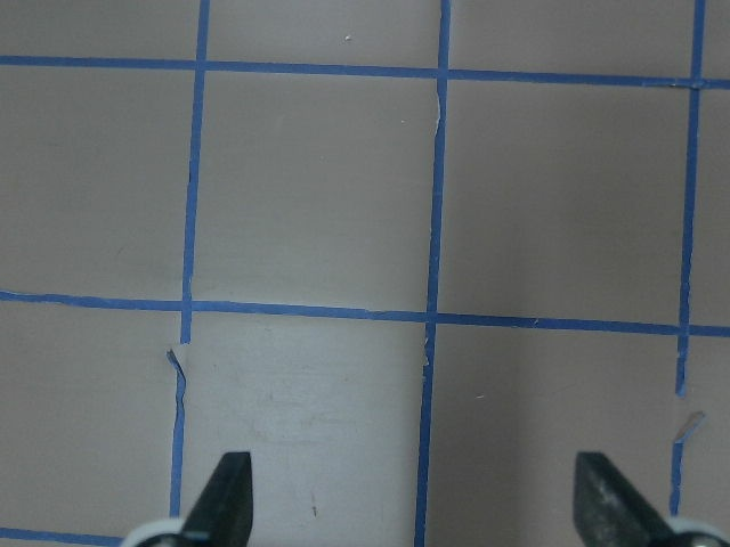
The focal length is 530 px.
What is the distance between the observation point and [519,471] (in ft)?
1.673

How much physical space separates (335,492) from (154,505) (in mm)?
180

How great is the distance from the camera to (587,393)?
0.509 meters

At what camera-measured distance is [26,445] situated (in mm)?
526

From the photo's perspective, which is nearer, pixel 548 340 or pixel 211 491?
pixel 211 491

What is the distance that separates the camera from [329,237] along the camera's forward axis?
1.705ft

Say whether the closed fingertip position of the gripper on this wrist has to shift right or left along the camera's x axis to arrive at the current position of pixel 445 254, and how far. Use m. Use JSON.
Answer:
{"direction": "right", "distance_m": 0.063}

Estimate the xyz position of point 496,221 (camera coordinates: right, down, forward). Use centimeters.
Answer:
(12.5, -5.3, 51.4)

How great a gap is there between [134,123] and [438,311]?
356mm

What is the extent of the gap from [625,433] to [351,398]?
0.870ft

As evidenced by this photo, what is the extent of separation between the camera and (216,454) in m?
0.520

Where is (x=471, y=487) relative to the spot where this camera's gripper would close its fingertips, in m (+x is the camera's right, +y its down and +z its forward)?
(0.088, 0.147, 0.351)

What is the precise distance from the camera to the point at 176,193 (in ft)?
1.724

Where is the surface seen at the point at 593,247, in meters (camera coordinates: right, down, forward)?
(0.218, -0.027, 0.511)

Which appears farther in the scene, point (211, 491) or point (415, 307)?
point (415, 307)

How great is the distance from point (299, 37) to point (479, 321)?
1.090 feet

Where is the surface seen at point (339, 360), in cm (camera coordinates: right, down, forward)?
(-2.8, 8.3, 51.8)

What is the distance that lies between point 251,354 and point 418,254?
19.1 cm

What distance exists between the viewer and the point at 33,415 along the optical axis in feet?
1.727

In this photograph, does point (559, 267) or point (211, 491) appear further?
point (559, 267)

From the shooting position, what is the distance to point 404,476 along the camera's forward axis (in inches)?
20.22

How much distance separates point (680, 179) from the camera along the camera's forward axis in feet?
1.669

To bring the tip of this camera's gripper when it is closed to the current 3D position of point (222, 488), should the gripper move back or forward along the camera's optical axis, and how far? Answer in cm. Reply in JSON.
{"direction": "back", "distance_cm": 3.5}

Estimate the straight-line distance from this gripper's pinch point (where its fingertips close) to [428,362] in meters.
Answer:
0.358

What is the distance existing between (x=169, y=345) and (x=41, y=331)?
131 millimetres
